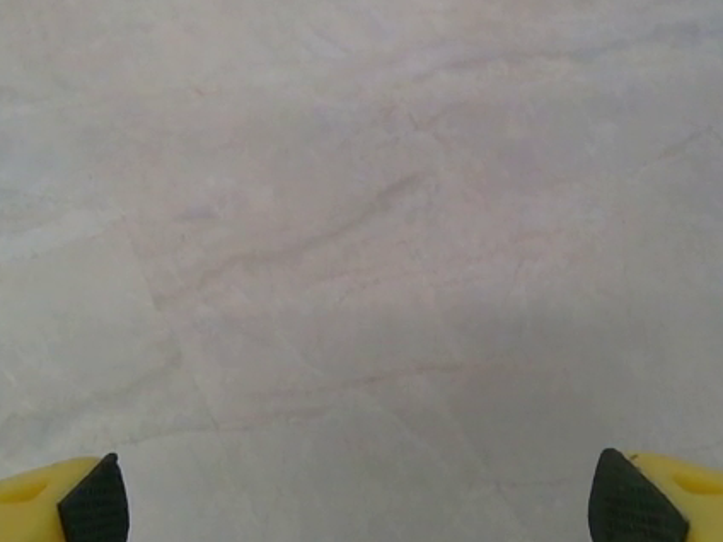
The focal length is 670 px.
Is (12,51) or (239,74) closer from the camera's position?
(239,74)

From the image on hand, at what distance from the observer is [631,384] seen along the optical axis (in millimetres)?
183

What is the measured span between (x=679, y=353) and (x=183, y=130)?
7.22 inches

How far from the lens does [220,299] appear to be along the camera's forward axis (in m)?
0.209

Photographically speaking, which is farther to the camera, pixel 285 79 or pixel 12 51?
pixel 12 51

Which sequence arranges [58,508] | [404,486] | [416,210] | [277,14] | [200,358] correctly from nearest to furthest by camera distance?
[58,508], [404,486], [200,358], [416,210], [277,14]

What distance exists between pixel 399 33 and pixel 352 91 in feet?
0.123

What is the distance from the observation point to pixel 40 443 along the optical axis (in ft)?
0.616

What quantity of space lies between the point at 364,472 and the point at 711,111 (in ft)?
0.565

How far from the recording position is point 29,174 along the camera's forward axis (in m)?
0.244

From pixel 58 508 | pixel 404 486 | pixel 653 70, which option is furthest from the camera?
pixel 653 70

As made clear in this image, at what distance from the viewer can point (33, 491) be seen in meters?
0.079

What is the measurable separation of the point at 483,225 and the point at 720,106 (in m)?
0.099

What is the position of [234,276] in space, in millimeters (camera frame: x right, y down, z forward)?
(-40, 2, 212)

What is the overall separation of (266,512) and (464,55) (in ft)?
0.593

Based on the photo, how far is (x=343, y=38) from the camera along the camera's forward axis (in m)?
0.270

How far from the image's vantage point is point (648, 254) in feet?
0.671

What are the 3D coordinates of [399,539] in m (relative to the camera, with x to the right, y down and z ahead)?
(0.009, 0.066, 0.167)

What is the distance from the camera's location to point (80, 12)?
29.6 cm

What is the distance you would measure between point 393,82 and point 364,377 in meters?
0.120

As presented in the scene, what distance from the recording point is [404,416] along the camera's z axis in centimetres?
18.4

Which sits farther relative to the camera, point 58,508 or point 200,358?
point 200,358

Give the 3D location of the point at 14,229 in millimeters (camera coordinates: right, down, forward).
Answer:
(-122, -15, 231)
